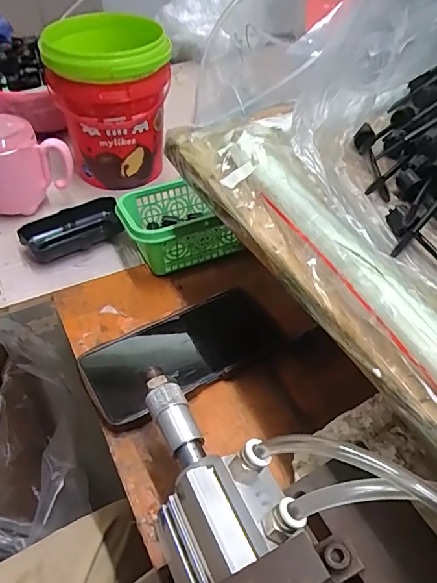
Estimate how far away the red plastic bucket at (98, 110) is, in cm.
53.2
